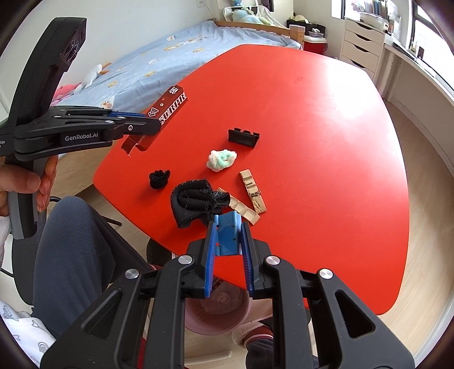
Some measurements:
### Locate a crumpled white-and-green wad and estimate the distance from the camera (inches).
(222, 160), 8 inches

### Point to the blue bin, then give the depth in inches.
Blue bin not found.

